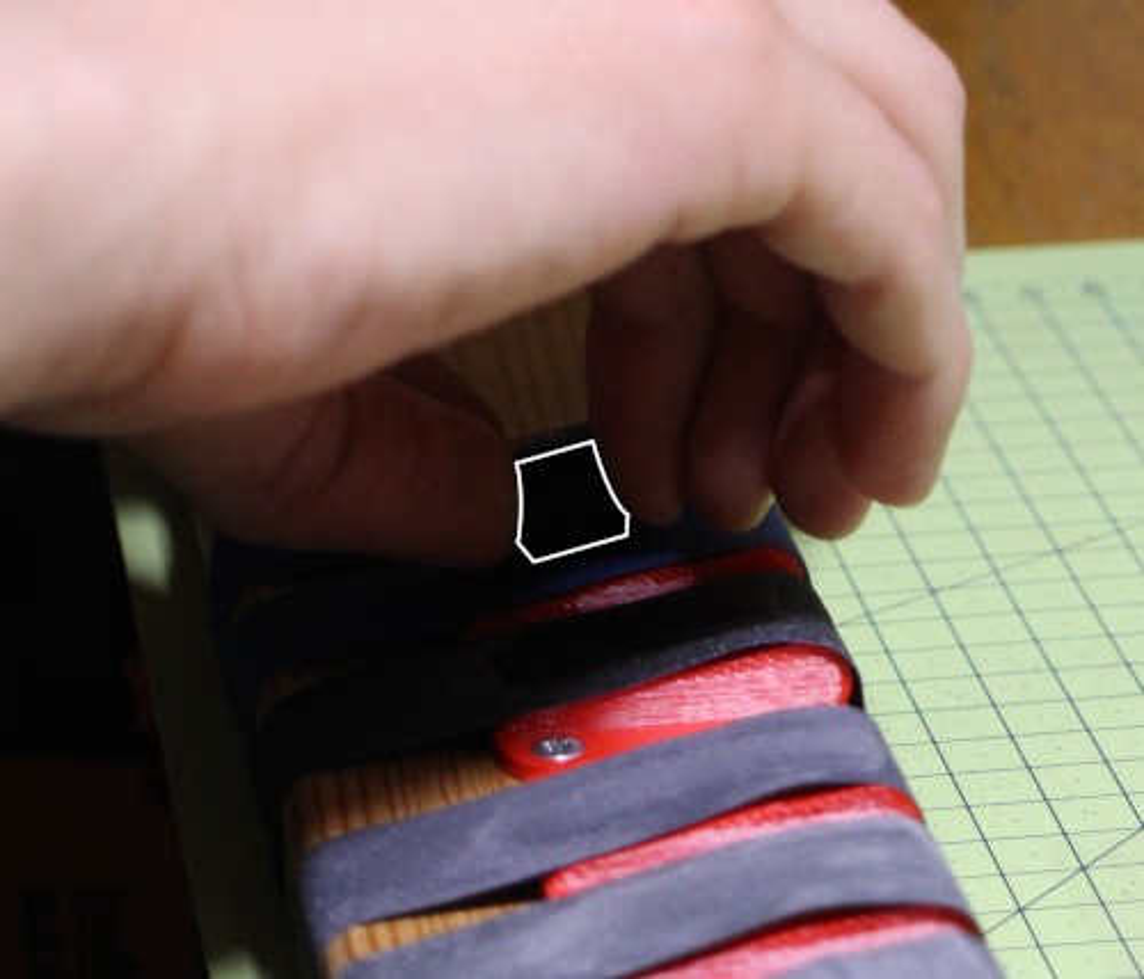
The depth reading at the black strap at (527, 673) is 39.1 centimeters.
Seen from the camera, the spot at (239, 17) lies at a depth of 31.8 centimeters.
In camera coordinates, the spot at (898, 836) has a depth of 35.6 centimeters.
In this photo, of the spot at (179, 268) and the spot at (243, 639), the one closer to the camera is the spot at (179, 268).
